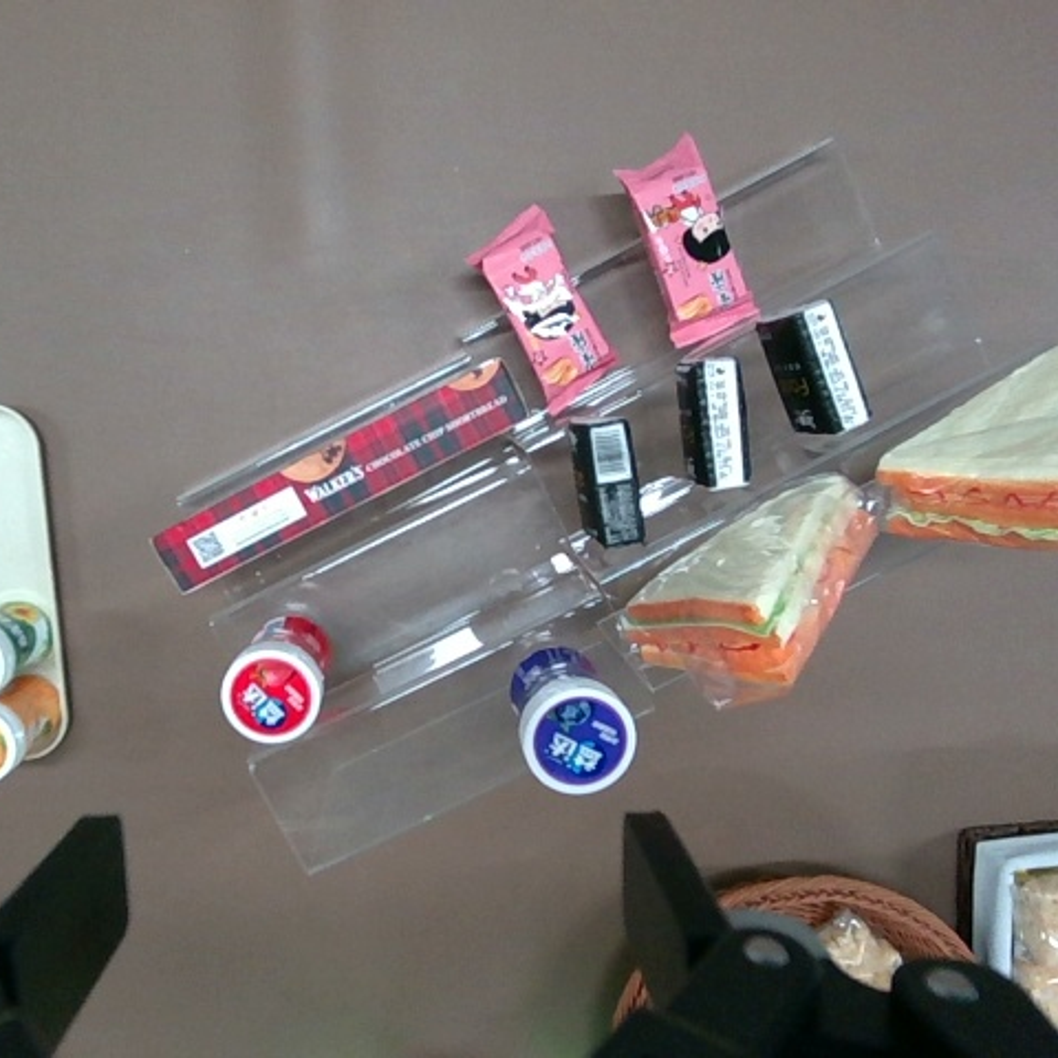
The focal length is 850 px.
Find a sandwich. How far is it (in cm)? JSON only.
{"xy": [741, 611], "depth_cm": 38.0}
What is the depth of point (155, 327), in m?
0.61
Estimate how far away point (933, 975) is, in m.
0.09
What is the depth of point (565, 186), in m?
0.60
